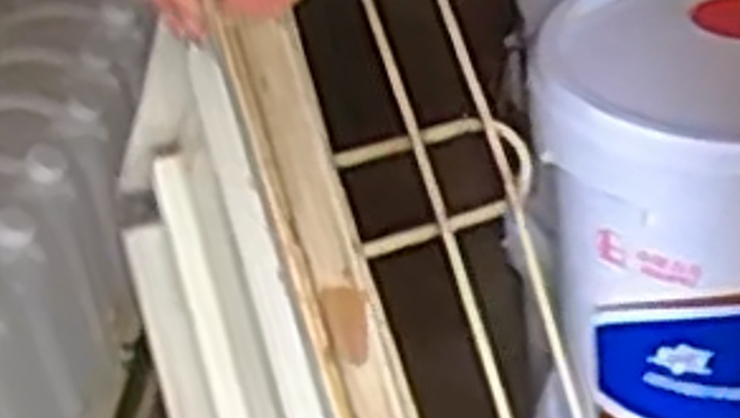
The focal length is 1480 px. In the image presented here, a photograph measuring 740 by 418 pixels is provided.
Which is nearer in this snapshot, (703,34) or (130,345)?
(703,34)

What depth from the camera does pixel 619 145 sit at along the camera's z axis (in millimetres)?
1050

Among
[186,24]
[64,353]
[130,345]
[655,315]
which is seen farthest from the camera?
[130,345]

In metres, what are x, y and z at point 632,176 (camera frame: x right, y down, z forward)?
(0.187, -0.023, 1.051)

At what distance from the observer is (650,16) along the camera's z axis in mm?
1196

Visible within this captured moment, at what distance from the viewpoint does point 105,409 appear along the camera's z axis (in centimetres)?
168.4

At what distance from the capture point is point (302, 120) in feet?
1.596

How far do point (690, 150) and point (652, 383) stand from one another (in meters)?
0.199

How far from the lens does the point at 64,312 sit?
1.607 metres

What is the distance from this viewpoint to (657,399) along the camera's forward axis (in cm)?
115.2

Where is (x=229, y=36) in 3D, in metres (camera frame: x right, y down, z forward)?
(-0.045, -0.055, 0.475)

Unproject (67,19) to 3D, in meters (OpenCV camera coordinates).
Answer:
(-0.407, -0.255, 2.002)

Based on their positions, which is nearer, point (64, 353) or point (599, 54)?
point (599, 54)

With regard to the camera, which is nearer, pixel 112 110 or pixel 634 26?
pixel 634 26

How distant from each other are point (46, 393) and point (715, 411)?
0.716m

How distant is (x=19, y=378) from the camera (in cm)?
148.3

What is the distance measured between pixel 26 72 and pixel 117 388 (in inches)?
16.99

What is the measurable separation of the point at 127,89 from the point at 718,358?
0.991 metres

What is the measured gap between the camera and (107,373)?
170.1cm

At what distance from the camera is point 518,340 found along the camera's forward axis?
1618 mm

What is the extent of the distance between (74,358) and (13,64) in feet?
1.477

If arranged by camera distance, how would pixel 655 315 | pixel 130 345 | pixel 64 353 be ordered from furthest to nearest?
pixel 130 345
pixel 64 353
pixel 655 315

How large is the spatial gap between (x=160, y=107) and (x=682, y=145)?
1.530ft
